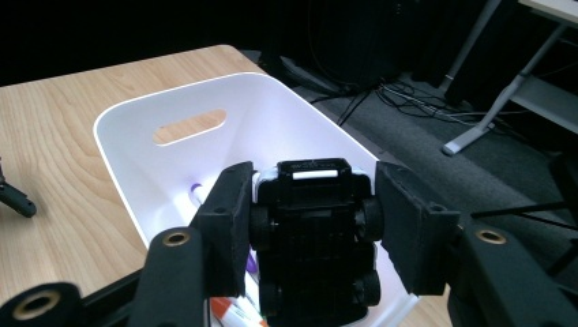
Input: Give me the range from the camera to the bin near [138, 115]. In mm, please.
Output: Roughly 268 millimetres.
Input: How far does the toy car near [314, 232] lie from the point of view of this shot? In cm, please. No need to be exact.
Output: Roughly 9 centimetres.
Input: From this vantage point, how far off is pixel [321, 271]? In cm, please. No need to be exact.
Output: Roughly 10 centimetres.
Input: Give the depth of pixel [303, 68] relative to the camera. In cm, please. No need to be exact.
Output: Roughly 170 centimetres.
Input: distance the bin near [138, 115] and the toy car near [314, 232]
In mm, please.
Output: Roughly 236 millimetres.
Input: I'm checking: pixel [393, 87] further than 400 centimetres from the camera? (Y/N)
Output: N.
